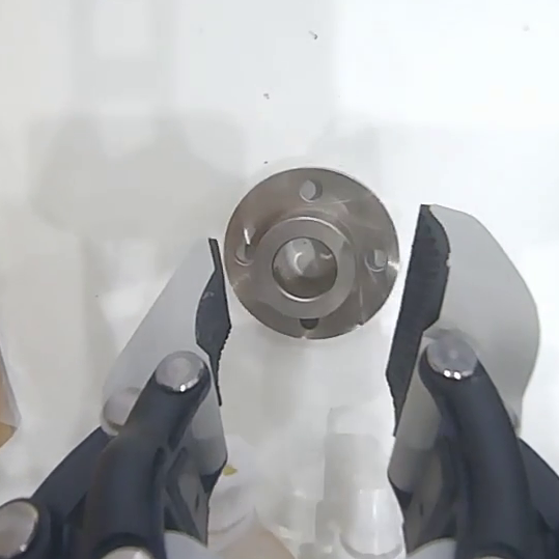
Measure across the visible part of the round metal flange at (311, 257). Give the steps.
Actual span ≈ 5.3 cm
Opposite edges: (311, 168), (311, 337)
Span in pixels = 337 - 168 = 169 px
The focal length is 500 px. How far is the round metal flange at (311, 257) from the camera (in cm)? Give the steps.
Distance = focal length × actual span / span in pixels = 500 × 5.3 / 169 = 15.7 cm
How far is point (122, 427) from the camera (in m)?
0.079
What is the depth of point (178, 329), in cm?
9.8
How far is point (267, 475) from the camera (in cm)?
18.2
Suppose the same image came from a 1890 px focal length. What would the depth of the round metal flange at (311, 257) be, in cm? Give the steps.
Distance = focal length × actual span / span in pixels = 1890 × 5.3 / 169 = 59.3 cm
